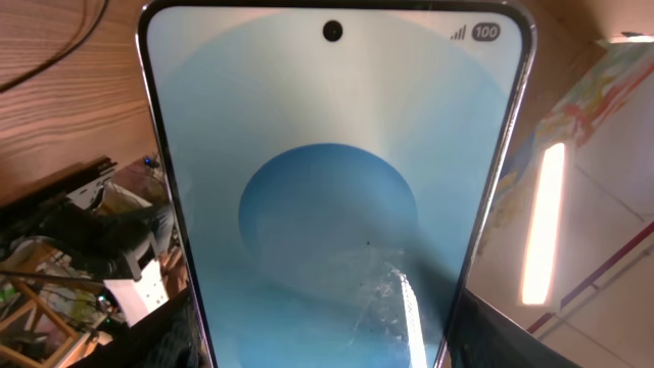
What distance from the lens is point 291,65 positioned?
63 mm

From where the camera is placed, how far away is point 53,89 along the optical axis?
0.353 metres

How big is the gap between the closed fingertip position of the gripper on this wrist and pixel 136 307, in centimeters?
49.6

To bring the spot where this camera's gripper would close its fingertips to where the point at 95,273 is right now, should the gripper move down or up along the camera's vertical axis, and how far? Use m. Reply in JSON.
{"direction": "down", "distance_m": 0.089}

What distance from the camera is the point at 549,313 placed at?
2.559 m

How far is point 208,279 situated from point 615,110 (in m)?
3.176

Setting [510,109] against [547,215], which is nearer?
[510,109]

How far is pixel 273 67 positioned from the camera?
0.207ft

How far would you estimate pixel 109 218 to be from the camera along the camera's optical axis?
48.5 cm

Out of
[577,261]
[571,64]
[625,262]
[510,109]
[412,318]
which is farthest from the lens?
[577,261]

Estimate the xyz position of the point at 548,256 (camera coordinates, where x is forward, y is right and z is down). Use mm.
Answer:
(2575, 1721, 565)

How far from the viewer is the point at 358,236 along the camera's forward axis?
0.077 meters

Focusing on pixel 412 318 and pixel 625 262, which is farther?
pixel 625 262

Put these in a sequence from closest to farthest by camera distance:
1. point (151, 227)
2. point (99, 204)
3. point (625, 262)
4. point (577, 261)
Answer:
point (151, 227)
point (99, 204)
point (625, 262)
point (577, 261)

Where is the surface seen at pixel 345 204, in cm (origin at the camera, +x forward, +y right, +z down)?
(7.4, 0.4, 0.5)

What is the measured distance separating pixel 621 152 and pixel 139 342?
10.386 feet

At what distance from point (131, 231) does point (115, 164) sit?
0.186 metres

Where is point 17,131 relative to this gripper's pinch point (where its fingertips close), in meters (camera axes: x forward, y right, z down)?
(0.247, -0.324, -0.089)

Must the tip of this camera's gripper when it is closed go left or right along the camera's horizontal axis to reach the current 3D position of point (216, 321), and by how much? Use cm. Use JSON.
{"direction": "left", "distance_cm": 3.0}

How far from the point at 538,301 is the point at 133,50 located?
3.097m

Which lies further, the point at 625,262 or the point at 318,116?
the point at 625,262

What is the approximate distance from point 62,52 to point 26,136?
10.5cm

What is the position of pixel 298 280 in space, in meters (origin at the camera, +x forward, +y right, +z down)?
(0.083, -0.008, 0.024)

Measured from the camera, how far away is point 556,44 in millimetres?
862

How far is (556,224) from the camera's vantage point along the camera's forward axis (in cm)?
254.8

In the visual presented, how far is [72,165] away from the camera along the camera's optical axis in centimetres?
47.7

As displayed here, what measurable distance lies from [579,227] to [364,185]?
3.085 meters
